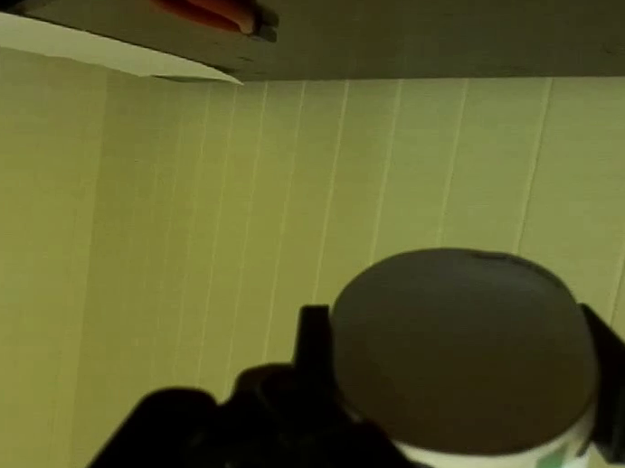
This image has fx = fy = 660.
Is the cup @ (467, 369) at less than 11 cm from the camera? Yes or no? No.
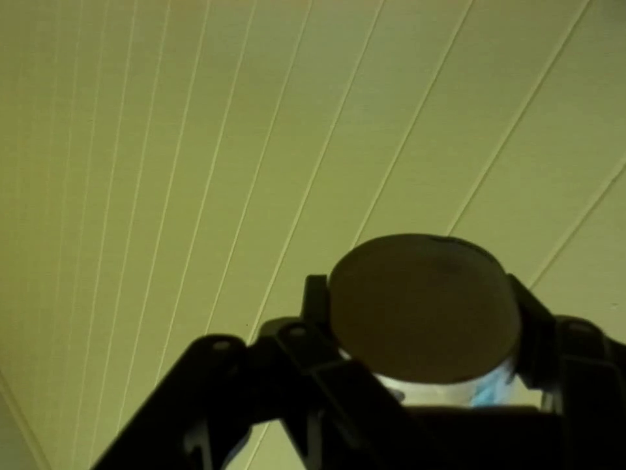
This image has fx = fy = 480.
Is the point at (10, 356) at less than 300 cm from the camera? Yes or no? Yes.
